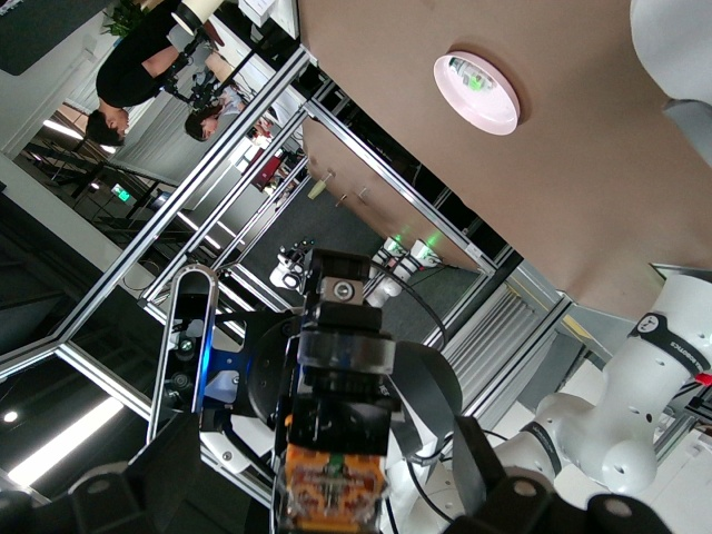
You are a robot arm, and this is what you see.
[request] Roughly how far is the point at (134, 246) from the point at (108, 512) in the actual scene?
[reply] Best guess: 55.3 inches.
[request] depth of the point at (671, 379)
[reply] Around 28.0 inches.
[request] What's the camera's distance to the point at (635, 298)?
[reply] I'd say 40.5 inches.
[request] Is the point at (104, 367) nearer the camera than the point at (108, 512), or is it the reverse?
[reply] Should be the point at (108, 512).
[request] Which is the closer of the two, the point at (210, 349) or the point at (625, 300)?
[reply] The point at (210, 349) is in front.
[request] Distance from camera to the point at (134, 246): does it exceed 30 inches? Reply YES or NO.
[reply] YES.
